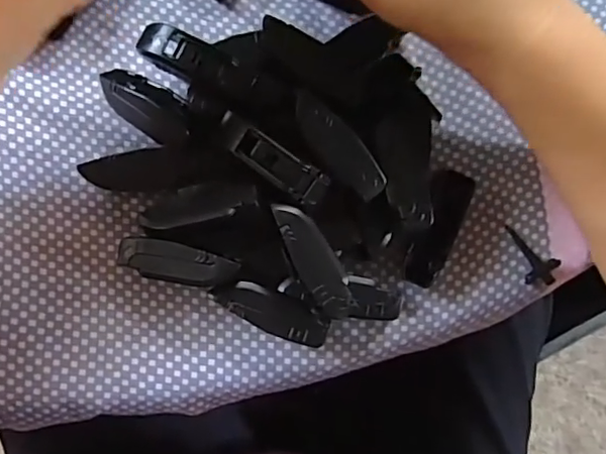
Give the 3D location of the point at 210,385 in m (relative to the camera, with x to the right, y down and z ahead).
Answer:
(-0.044, 0.074, 0.260)

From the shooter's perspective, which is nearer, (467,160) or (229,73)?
(229,73)

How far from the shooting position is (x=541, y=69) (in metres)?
0.213

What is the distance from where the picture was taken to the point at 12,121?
0.253 m

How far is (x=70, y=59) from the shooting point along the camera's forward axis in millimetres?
261

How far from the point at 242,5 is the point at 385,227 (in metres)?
0.128

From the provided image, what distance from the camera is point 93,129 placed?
0.257 metres

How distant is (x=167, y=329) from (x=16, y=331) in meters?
0.068

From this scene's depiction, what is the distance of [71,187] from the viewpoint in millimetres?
256

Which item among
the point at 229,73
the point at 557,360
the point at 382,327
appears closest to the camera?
the point at 229,73

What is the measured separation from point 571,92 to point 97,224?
0.205 metres

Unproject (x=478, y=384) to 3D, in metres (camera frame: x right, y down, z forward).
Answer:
(0.133, 0.122, 0.455)

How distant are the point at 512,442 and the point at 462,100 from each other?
0.310 meters

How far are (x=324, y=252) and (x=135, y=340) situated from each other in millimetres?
97

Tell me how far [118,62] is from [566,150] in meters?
0.203

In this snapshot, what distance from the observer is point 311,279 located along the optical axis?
9.24 inches

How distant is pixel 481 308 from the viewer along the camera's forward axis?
0.919 ft

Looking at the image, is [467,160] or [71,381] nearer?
[71,381]

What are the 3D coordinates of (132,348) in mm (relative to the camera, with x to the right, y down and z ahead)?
(-79, 56, 255)

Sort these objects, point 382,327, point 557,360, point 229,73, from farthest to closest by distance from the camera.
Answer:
point 557,360 > point 382,327 > point 229,73

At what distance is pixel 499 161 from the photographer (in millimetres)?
286

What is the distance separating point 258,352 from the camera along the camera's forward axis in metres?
0.262
